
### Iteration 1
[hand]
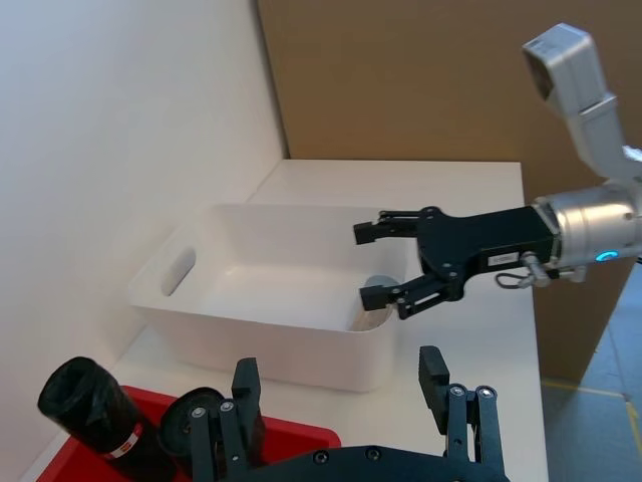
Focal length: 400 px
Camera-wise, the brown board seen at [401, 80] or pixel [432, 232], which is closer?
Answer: pixel [432, 232]

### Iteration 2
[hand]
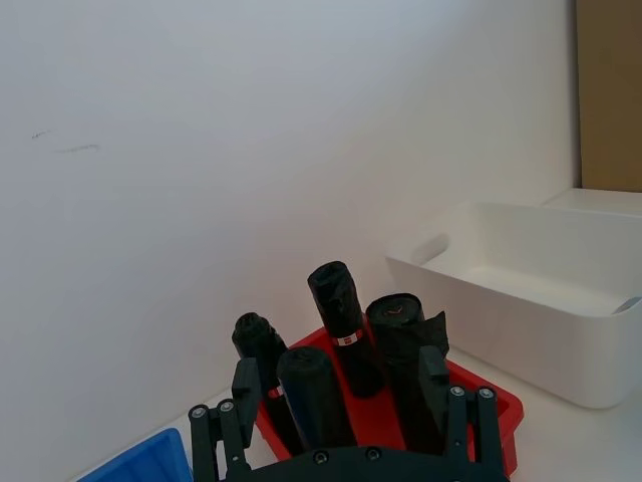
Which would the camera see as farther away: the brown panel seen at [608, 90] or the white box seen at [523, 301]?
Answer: the brown panel
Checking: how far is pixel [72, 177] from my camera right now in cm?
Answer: 41.2 cm
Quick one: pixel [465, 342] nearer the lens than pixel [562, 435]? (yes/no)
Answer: no
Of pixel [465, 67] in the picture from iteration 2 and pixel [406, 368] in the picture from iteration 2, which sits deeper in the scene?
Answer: pixel [465, 67] in the picture from iteration 2
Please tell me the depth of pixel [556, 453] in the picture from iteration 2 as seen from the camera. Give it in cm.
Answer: 33.3 cm
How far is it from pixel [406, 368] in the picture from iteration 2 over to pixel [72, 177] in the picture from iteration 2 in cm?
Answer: 38.1 cm
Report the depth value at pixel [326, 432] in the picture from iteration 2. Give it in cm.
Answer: 28.7 cm
